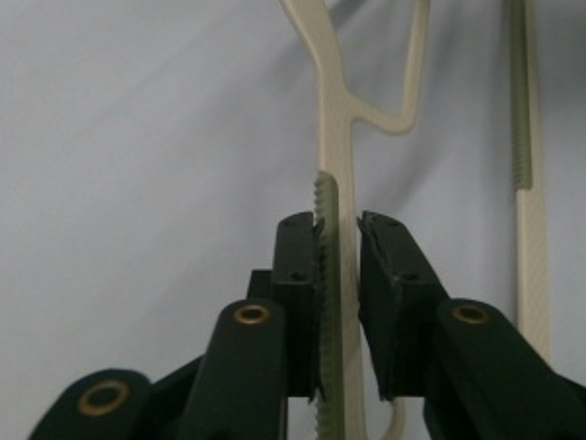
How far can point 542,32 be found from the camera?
19.0 centimetres

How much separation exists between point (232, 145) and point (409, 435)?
0.128 m

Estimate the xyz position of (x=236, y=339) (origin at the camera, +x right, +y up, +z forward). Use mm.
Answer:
(-9, -19, 66)

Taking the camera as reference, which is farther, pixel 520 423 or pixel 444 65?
pixel 444 65

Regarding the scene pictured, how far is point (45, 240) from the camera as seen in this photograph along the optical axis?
171mm

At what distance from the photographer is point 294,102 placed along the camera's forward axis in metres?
0.189

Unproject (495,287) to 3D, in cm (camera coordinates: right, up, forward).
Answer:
(6.5, -2.2, 13.6)

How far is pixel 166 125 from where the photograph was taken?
19.1 cm

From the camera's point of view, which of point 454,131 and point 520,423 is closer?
point 520,423

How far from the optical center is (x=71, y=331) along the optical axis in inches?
6.00

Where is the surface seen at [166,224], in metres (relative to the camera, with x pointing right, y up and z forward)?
(-0.050, -0.002, 0.168)

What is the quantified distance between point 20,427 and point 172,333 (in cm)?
5.7

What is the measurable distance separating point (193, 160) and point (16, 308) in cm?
8.9

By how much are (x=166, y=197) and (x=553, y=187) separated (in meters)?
0.150

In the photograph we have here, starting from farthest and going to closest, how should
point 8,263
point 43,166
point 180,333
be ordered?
point 43,166 > point 8,263 > point 180,333

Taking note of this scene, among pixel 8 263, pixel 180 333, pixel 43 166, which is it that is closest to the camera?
pixel 180 333

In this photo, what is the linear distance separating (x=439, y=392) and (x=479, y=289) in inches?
3.04

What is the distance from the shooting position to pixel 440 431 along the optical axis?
2.69 inches

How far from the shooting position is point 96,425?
0.052 metres

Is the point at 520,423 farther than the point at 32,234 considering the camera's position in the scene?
No

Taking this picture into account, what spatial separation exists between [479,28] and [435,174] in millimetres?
84

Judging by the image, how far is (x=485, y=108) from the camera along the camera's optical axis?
17.5 cm

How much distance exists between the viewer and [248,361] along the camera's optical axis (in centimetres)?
6.1
